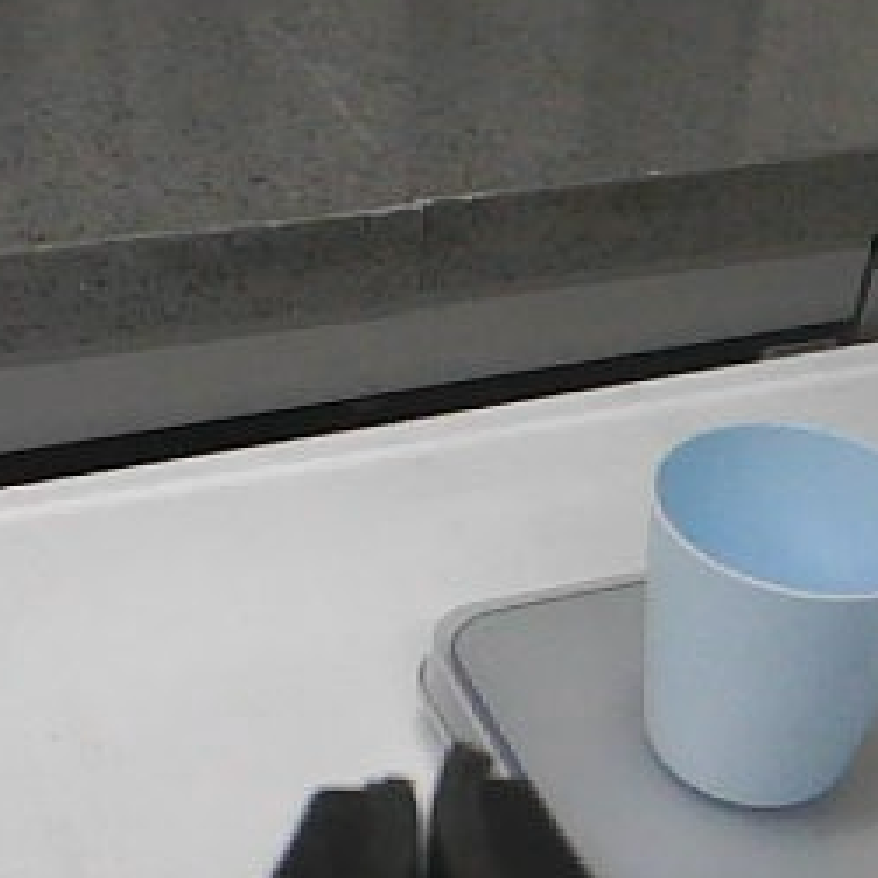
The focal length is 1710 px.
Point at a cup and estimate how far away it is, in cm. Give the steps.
Position in the image: (802, 543)
Opposite edges: (765, 804), (812, 429)
Span in pixels = sqrt((812 - 765)^2 + (804 - 429)^2) = 378 px
True span: about 9.9 cm
Depth = focal length * true span / span in pixels = 1710 * 9.9 / 378 = 44.8 cm
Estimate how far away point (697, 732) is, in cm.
44.7
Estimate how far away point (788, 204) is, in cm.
67.7
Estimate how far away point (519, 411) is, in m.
0.686
